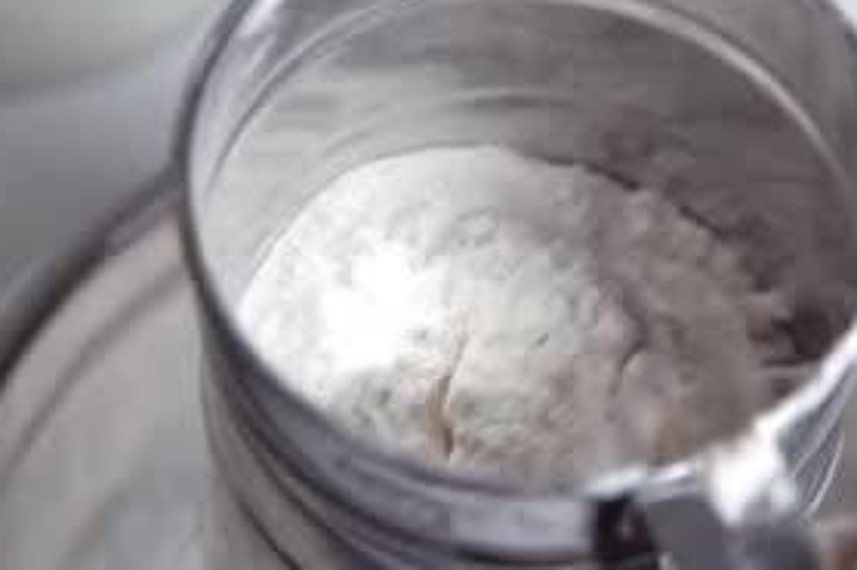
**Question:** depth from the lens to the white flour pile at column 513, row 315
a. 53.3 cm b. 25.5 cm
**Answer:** a. 53.3 cm

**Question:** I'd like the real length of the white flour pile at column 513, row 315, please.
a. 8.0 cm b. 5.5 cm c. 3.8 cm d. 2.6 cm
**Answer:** a. 8.0 cm

